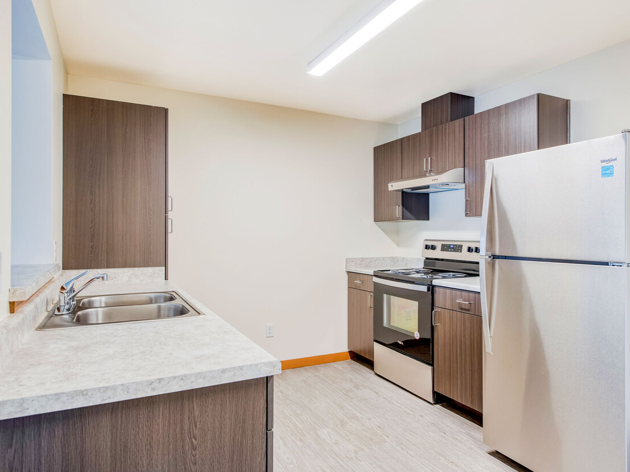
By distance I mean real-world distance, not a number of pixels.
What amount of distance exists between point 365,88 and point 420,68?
53 centimetres

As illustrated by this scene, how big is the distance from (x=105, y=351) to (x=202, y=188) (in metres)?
2.36

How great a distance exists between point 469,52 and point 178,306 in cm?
229

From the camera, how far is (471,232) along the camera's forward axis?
10.9 ft

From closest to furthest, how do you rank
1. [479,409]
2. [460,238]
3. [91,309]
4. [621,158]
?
[621,158] < [91,309] < [479,409] < [460,238]

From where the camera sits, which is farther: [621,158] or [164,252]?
[164,252]

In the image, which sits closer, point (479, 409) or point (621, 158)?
point (621, 158)

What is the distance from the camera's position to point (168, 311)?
200 centimetres

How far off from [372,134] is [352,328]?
6.59 feet

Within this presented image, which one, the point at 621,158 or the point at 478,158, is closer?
the point at 621,158

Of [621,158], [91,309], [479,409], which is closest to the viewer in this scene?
[621,158]

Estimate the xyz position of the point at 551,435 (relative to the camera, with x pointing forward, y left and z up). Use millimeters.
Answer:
(1854, -1108, -935)

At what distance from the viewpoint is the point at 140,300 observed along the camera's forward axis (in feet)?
7.19

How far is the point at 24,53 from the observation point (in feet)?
6.81

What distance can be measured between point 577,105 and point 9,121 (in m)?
3.02

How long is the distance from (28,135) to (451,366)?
2.86 metres

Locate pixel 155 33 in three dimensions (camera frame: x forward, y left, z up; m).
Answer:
(2.41, 0.93, 1.19)

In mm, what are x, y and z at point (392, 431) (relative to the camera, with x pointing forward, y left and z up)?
(2544, -491, -1237)

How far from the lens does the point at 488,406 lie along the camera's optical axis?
7.21ft

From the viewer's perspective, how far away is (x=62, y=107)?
102 inches

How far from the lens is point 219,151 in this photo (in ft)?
11.5

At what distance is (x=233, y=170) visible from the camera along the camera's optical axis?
11.7 feet

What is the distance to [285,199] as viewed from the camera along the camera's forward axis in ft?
12.4
